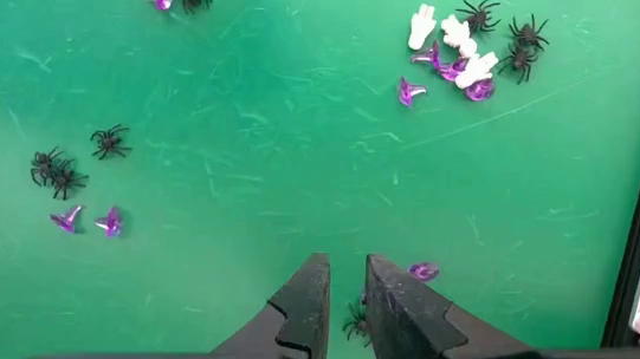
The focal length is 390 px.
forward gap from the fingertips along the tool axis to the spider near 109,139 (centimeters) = 21.5
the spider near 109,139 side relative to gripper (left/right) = left
